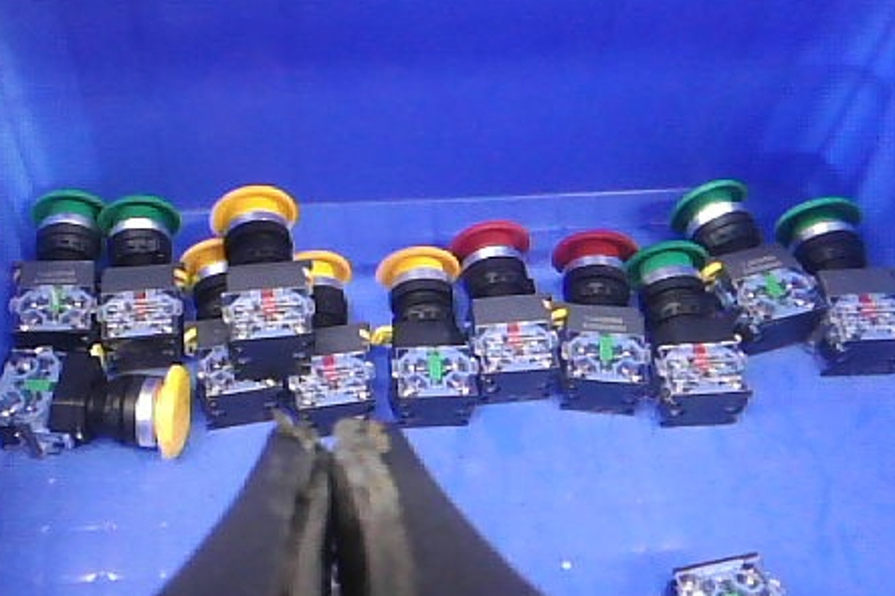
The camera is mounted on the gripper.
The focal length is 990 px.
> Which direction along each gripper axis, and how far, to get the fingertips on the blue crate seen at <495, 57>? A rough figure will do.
3 in to the right, 0 in up, 13 in forward.
